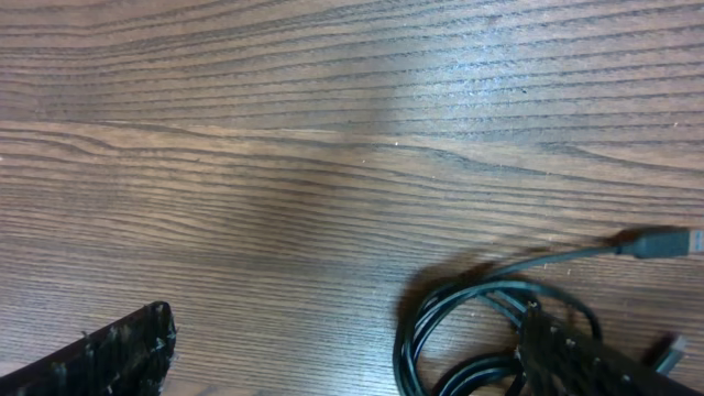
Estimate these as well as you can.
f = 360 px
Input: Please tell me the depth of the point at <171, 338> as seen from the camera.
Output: 9.4 centimetres
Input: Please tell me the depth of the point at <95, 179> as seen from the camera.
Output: 20.8 centimetres
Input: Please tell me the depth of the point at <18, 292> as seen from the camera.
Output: 22.8 centimetres
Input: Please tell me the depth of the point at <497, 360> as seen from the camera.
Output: 20.4 centimetres
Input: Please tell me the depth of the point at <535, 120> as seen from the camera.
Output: 18.0 centimetres
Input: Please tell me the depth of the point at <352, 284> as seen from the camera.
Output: 20.6 centimetres
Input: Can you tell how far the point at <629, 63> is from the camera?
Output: 17.1 centimetres
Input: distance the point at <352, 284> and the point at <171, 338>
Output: 12.2 centimetres
